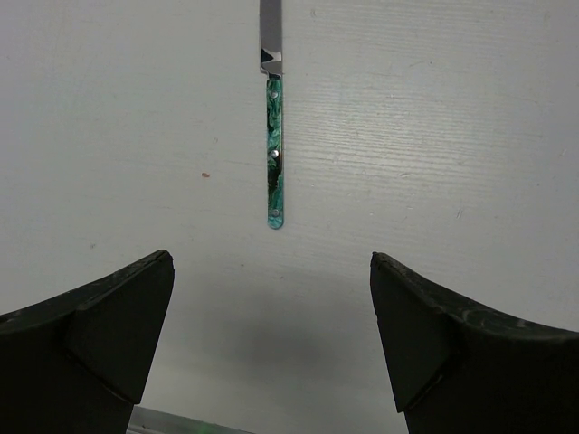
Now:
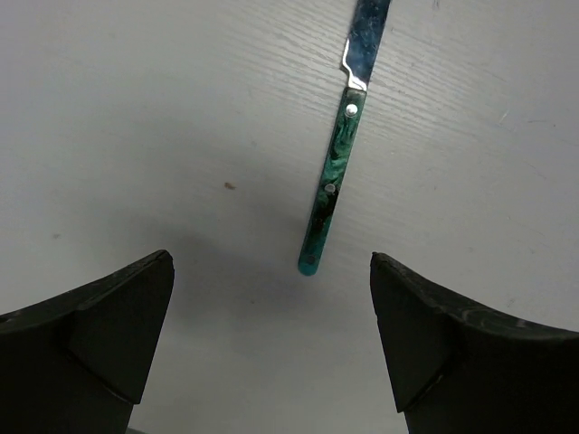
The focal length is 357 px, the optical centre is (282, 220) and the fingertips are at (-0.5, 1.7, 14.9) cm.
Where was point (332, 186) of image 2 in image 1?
[276, 151]
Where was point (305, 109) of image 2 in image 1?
[246, 105]
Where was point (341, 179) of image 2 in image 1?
[281, 144]
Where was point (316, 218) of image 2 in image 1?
[270, 179]
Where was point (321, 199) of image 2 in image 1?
[270, 163]
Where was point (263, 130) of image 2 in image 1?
[220, 128]
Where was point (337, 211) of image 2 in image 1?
[288, 173]
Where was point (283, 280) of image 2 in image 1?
[261, 239]
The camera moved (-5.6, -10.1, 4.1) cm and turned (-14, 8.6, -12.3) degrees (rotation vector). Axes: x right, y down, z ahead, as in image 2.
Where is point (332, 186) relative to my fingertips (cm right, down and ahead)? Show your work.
In image 1: (276, 151)
Lens distortion: small
Without the rotation = (276, 151) rotated by (14, -8.6, 12.3) degrees = (246, 47)
Shift in y = 47 - 186 = -139 px
Pixels from centre = 47 - 220 = -173 px
Depth = (focal length · move down - pixels from centre · move ahead) / shift = (357 · (-10.1) - (-173) · 4.1) / (-139) = (-3605.7 - (-709.3)) / (-139) = -2896.4 / (-139) = 20.8 cm
Right of the camera = (x - centre x) · depth / focal length = (332 - 282) · 20.8 / 357 = 2.9 cm
Down from the camera = (y - centre y) · depth / focal length = (186 - 220) · 20.8 / 357 = -2.0 cm
Offset = (right, down, depth) - fingertips = (2.9, -2.0, 20.8) - (-0.5, 1.7, 14.9) = (3.4, -3.7, 5.9) cm
Between the fingers? no
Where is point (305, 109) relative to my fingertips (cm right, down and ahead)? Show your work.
In image 1: (246, 105)
Lens distortion: small
Without the rotation = (246, 105) rotated by (14, -8.6, 12.3) degrees = (223, -18)
Shift in y = -18 - 109 = -127 px
Pixels from centre = -18 - 220 = -238 px
Depth = (focal length · move down - pixels from centre · move ahead) / shift = (357 · (-10.1) - (-238) · 4.1) / (-127) = (-3605.7 - (-975.8)) / (-127) = -2629.9 / (-127) = 20.7 cm
Right of the camera = (x - centre x) · depth / focal length = (305 - 282) · 20.7 / 357 = 1.3 cm
Down from the camera = (y - centre y) · depth / focal length = (109 - 220) · 20.7 / 357 = -6.4 cm
Offset = (right, down, depth) - fingertips = (1.3, -6.4, 20.7) - (-0.5, 1.7, 14.9) = (1.8, -8.1, 5.8) cm
Between the fingers? no
